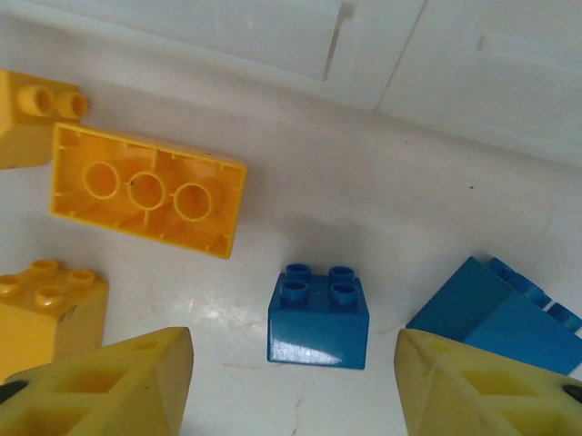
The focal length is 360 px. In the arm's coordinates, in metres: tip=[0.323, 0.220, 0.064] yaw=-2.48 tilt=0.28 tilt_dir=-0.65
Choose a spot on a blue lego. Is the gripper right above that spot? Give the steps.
Blue lego: pixel (318, 312)
Going straight down, the gripper lands at: (298, 315)
Offset right in the image ≈ 0.006 m
Offset up in the image ≈ 0.001 m
Image right, in the arm's axes = (cos(yaw), sin(yaw)) = (cos(-2.48), sin(-2.48)) = (-0.789, -0.614)
Image up, in the arm's axes = (-sin(yaw), cos(yaw)) = (0.614, -0.789)
Move = offset right * image right + offset up * image up = 0.006 * (-0.789, -0.614) + 0.001 * (0.614, -0.789) = (-0.004, -0.004) m
New position = tip + move = (0.323, 0.220) + (-0.004, -0.004) = (0.319, 0.216) m
Length of the move = sqrt((-0.004)^2 + (-0.004)^2) = 0.006 m
Lined up (within 0.02 m)? 0.006 < 0.02, so yes
